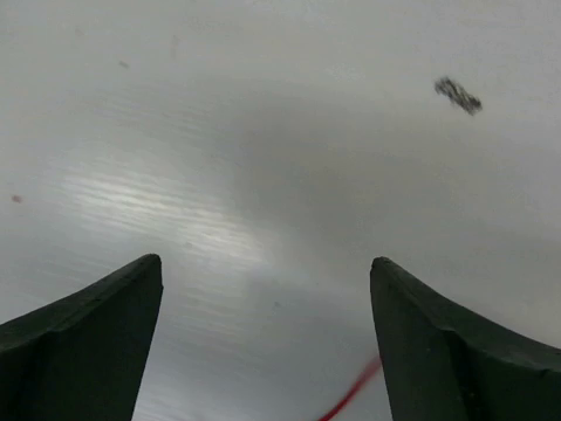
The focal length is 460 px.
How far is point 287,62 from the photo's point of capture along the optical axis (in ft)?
0.921

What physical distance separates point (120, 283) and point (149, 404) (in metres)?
0.178

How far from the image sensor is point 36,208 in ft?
0.927

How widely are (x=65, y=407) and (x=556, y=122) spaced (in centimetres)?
28.1

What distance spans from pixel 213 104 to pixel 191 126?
1.9 cm

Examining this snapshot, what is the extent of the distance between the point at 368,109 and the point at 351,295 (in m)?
0.110

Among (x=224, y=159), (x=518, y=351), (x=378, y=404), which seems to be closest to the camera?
(x=518, y=351)

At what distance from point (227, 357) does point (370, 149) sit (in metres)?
0.146

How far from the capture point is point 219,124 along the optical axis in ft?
0.917

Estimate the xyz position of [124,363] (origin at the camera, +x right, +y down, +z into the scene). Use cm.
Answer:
(-4.0, 3.9, 11.7)

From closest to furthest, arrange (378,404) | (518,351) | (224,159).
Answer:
(518,351) < (378,404) < (224,159)

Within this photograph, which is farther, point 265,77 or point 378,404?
point 265,77

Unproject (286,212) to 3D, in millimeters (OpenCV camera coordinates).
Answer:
(3, 1, 270)

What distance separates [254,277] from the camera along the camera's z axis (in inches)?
10.49

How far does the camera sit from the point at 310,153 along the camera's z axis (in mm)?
273

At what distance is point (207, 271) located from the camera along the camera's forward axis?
0.269 metres

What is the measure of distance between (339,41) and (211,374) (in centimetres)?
21.2

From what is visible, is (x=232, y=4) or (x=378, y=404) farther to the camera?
(x=232, y=4)

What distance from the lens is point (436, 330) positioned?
0.087 meters

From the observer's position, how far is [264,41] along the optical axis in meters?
0.284

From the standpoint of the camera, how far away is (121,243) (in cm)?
27.6

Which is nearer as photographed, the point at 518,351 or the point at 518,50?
the point at 518,351

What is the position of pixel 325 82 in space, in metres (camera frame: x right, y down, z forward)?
(0.027, -0.077, 0.277)
